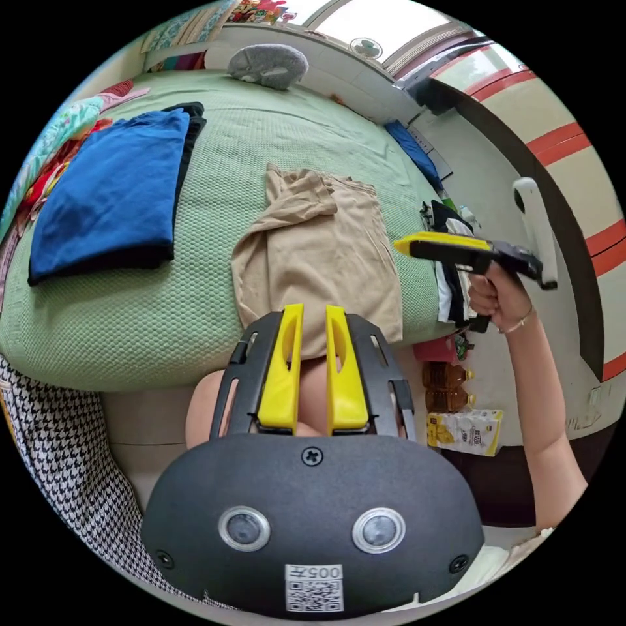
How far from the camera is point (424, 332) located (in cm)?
49.8

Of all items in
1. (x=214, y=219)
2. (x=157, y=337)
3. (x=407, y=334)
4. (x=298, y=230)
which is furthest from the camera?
(x=407, y=334)

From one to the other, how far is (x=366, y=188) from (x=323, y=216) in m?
0.232

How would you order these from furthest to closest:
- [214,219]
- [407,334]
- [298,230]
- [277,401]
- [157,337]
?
[407,334] > [298,230] > [214,219] > [157,337] > [277,401]

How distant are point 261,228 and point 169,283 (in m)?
0.163

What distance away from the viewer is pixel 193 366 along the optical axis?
0.728 feet

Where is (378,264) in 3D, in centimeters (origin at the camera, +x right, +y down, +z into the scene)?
(13.7, -11.5, 38.3)

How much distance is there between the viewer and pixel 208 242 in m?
0.235

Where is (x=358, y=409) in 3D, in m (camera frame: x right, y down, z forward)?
(0.017, 0.037, 0.067)

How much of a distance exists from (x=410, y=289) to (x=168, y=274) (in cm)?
49.5

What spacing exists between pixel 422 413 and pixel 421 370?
1.156 ft

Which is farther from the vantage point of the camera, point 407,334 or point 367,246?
point 407,334

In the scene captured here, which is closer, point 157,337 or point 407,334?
point 157,337

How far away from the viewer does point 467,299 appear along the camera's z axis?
0.447m

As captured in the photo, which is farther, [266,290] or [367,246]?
[367,246]

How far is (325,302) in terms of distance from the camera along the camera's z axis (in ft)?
0.981

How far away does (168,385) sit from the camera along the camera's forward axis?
216 mm

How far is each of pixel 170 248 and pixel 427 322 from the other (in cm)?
60.4

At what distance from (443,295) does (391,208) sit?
315mm

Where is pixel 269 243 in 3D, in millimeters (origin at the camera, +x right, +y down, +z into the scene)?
(-75, -117, 275)

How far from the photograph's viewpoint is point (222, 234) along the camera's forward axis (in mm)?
247

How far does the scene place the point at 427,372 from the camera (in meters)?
1.225

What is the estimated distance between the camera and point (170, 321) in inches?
7.93
